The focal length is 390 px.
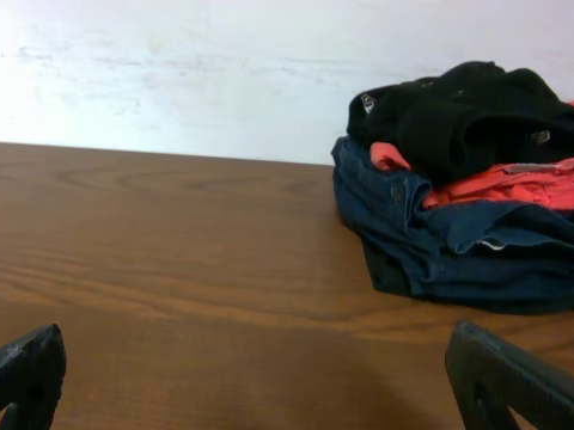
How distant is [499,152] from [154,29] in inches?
17.87

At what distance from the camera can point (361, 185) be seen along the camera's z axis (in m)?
0.407

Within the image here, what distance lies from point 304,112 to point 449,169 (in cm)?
28.9

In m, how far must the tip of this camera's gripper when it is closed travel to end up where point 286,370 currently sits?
0.210

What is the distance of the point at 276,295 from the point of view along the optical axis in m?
0.355

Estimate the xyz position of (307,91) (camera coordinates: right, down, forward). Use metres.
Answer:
(0.029, -0.177, 0.559)

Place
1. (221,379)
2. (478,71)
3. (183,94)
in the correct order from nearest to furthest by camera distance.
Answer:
(221,379)
(478,71)
(183,94)

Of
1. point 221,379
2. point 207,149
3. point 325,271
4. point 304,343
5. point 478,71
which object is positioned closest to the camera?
point 221,379

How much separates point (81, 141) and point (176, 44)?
0.231m

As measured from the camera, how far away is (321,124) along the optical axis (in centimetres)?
58.4

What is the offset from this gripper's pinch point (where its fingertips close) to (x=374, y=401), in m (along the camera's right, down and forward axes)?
(0.069, 0.095, 0.179)

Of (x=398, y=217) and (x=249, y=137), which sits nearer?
(x=398, y=217)

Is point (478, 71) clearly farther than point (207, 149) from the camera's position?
No

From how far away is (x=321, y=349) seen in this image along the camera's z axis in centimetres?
30.7

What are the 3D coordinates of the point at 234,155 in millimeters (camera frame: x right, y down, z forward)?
(-84, -94, 613)

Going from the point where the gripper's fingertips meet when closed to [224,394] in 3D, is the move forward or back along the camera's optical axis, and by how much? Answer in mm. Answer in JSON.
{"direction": "forward", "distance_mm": 170}

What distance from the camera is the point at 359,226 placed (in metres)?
0.423

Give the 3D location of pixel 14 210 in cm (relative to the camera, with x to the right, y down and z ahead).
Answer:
(-32.7, -0.5, 43.6)

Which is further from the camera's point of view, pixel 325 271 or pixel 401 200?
pixel 325 271

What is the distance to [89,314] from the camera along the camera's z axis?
12.32 inches

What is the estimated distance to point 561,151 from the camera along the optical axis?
0.348m

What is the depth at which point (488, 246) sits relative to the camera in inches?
12.94

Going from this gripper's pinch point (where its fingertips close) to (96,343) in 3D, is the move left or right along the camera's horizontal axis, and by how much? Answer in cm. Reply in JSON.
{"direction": "left", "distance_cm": 14.0}

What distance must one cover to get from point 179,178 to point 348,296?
0.304 metres

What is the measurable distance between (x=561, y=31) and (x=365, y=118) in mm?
315

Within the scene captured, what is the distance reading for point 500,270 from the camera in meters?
0.332

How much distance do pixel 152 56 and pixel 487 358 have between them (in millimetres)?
575
